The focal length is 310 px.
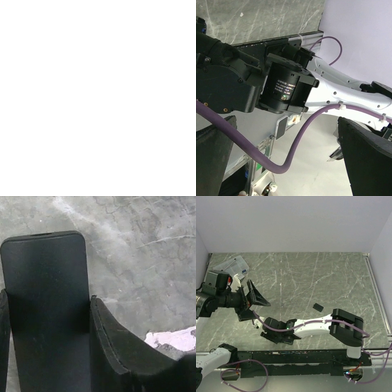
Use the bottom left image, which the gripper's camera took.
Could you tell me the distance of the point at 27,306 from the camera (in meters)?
0.14

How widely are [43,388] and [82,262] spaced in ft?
0.21

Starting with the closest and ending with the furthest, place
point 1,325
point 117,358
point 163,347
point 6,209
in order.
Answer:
1. point 117,358
2. point 1,325
3. point 6,209
4. point 163,347

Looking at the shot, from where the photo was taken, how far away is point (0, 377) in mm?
108

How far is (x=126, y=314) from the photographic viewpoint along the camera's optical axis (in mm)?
163

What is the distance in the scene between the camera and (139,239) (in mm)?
151

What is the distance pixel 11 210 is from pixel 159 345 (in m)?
0.10

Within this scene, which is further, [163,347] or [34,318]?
[163,347]

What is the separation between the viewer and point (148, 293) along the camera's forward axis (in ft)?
0.53

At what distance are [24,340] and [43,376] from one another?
0.83 inches

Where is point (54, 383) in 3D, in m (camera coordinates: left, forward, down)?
(0.022, 0.154, 0.043)

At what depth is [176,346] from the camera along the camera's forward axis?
0.567 ft

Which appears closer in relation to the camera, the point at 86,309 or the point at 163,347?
the point at 86,309

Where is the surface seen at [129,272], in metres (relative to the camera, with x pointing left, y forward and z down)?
(-0.015, 0.156, -0.011)

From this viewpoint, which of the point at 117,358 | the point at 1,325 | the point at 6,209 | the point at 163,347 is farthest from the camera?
the point at 163,347

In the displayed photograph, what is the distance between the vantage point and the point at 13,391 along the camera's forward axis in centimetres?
16.7

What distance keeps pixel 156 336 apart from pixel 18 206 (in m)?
0.10

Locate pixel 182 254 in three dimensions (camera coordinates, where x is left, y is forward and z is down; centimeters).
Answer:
(-4.1, 15.7, -1.9)

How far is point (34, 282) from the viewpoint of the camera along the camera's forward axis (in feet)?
0.45

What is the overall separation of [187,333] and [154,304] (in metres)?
0.03

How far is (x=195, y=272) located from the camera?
0.16m

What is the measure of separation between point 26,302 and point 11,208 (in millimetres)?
44
